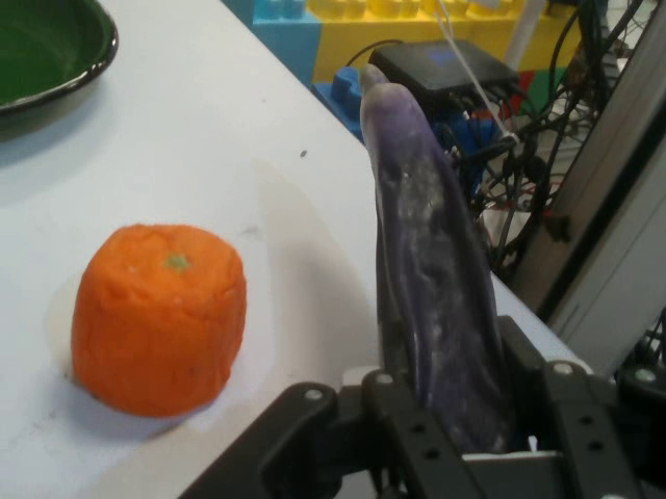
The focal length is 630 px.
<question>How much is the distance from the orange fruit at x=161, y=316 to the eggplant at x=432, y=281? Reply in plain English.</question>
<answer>It comes to 8.8 cm.</answer>
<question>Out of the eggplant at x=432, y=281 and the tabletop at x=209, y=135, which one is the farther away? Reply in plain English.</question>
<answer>The farther one is the tabletop.</answer>
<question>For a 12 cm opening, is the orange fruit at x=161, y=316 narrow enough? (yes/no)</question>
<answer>yes</answer>
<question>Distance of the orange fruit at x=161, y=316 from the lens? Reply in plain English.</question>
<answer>Its depth is about 20.0 cm.</answer>
